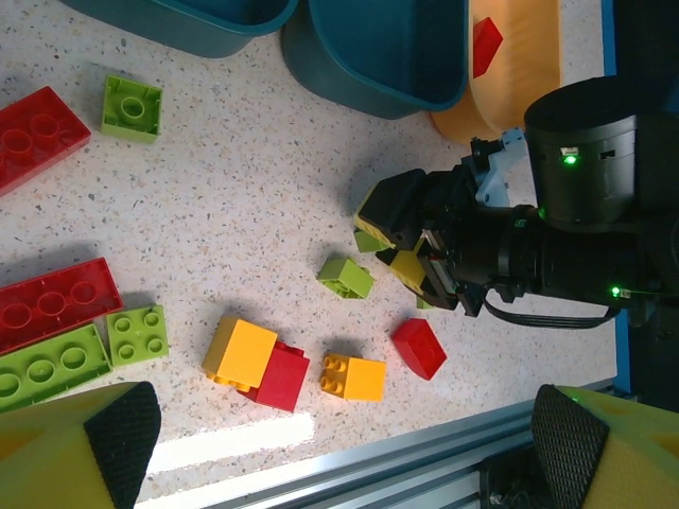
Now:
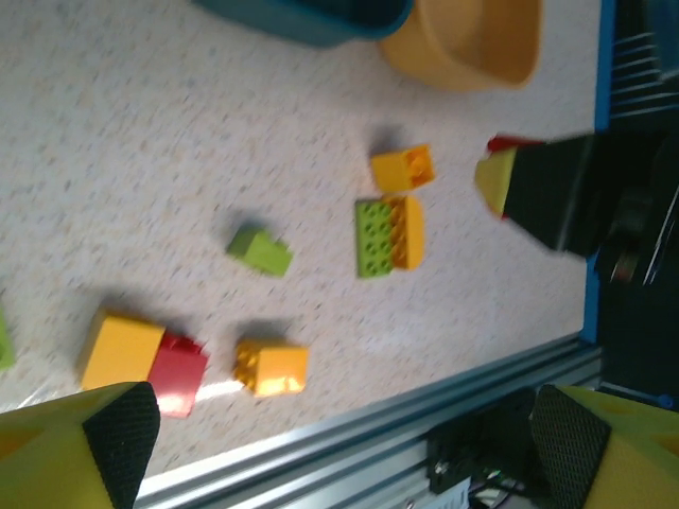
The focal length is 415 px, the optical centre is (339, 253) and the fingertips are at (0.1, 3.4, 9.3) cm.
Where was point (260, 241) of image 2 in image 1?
[350, 264]
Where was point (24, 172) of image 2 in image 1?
[181, 205]
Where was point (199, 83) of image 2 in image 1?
[302, 143]
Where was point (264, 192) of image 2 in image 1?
[346, 229]
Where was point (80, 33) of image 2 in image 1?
[225, 106]
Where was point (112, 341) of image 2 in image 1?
[242, 339]
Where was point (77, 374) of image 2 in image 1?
[204, 371]
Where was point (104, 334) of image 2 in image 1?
[236, 332]
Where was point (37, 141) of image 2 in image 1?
[191, 183]
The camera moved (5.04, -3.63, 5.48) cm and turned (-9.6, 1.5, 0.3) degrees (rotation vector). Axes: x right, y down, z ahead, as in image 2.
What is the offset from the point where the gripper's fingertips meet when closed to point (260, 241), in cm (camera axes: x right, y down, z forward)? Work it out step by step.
Same point in image 1: (350, 264)
Lens distortion: small
With the camera's turn undone = (350, 264) rotated by (9.6, -1.5, -0.3) degrees = (339, 194)
Disparity in x = 339 - 260 = 79 px
Pixels from centre = 339 - 339 = 0 px
Depth = (focal length * move right - pixels from centre * move ahead) / disparity = (415 * 5.04 - 0 * 5.48) / 79 = (2091.6 - 0) / 79 = 2091.6 / 79 = 26.5 cm
Right of the camera = (x - centre x) * depth / focal length = (260 - 339) * 26.5 / 415 = -5.0 cm
Down from the camera = (y - centre y) * depth / focal length = (241 - 253) * 26.5 / 415 = -0.8 cm
Offset = (right, down, depth) - fingertips = (-5.0, -0.8, 26.5) - (0.1, 3.4, 9.3) = (-5.1, -4.2, 17.2) cm
Between the fingers? no
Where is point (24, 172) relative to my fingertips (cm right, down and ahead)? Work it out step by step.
Same point in image 1: (181, 205)
Lens distortion: small
With the camera's turn undone = (181, 205) rotated by (9.6, -1.5, -0.3) degrees = (162, 132)
Disparity in x = 162 - 24 = 138 px
Pixels from centre = 162 - 339 = -177 px
Depth = (focal length * move right - pixels from centre * move ahead) / disparity = (415 * 5.04 - (-177) * 5.48) / 138 = (2091.6 - (-969.96)) / 138 = 3061.56 / 138 = 22.2 cm
Right of the camera: about -17.1 cm
Down from the camera: about -4.4 cm
Offset = (right, down, depth) - fingertips = (-17.1, -4.4, 22.2) - (0.1, 3.4, 9.3) = (-17.2, -7.8, 12.9) cm
Between the fingers? no
